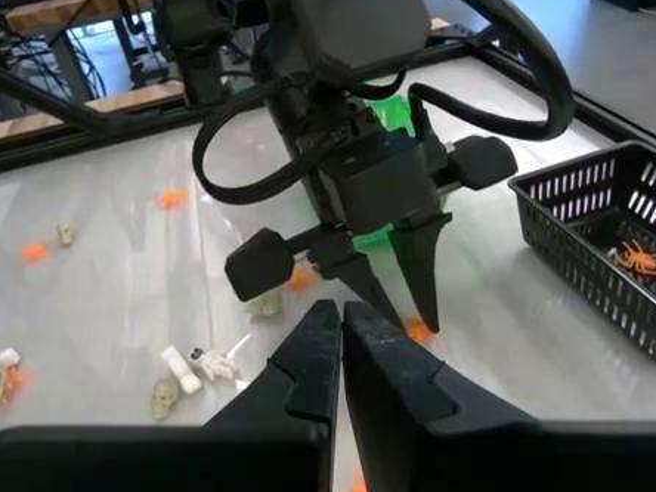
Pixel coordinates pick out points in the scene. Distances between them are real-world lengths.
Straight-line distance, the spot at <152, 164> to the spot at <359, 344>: 52.0 cm.
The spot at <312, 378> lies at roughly 7.0 cm from the camera.
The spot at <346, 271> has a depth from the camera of 28.7 cm.
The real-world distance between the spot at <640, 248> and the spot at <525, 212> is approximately 8.7 cm.
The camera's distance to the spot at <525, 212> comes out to 34.6 cm.
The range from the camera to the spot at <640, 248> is 35.1 cm.
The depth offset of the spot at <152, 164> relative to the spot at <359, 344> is 46.2 cm.
